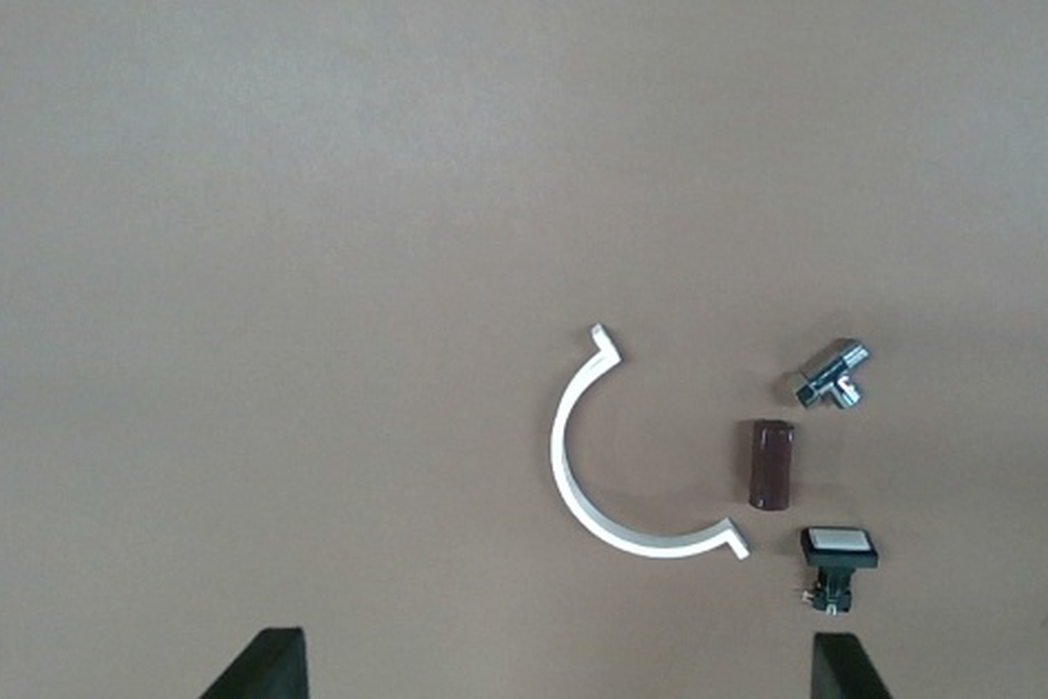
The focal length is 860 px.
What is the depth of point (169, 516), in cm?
65.7
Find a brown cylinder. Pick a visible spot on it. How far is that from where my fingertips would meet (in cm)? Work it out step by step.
Where the fingertips would meet: at (558, 681), depth ≈ 16.4 cm
Brown cylinder: at (770, 485), depth ≈ 61.4 cm
Ahead = object depth − fingertip depth = 61.4 − 16.4 = 45.0 cm
Right of the fingertips ≈ 12.3 cm
Down from the fingertips ≈ 3.0 cm
Total distance = √(ahead² + right² + down²) = √(45.0² + 12.3² + 3.0²) = 46.7 cm
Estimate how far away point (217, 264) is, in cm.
61.7
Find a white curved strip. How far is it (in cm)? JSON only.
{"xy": [613, 534], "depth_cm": 63.1}
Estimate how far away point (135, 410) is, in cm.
64.0
